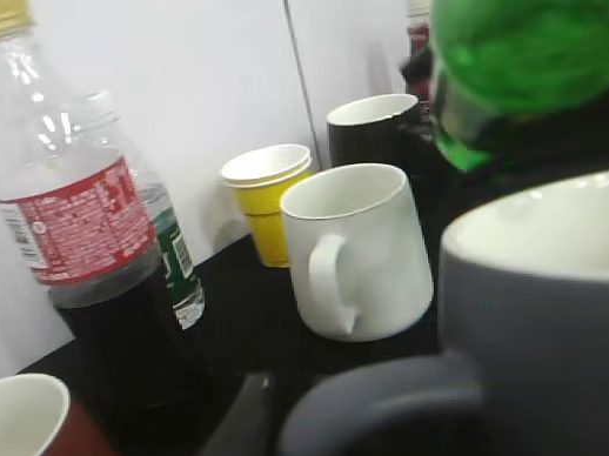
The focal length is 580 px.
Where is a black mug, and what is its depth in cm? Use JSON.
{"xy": [373, 123], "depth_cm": 50.2}
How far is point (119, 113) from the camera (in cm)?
44.7
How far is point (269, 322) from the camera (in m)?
0.38
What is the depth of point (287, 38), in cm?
55.9
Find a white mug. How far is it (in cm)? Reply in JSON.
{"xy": [355, 253], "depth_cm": 33.5}
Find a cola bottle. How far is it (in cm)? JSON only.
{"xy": [95, 236], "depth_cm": 26.1}
